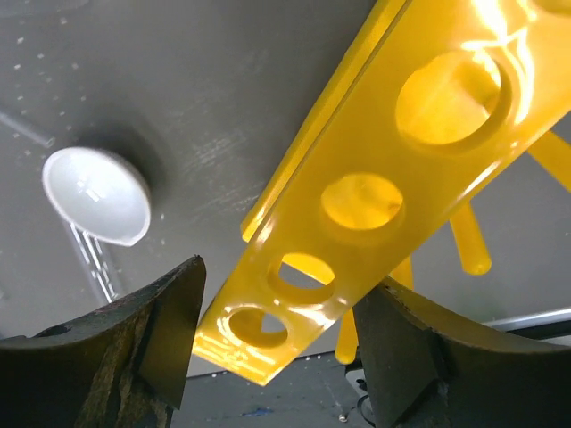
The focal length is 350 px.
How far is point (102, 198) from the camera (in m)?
0.210
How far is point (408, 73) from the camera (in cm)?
7.1
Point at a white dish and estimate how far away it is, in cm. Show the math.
Location: (94, 187)
Edges: (46, 163), (149, 220)
Span in the image = √((149 - 46)² + (220 - 163)²) = 118 px
Actual span ≈ 6.3 cm
Distance = focal length · actual span / span in the image = 350 · 6.3 / 118 = 18.7 cm
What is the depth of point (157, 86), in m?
0.179
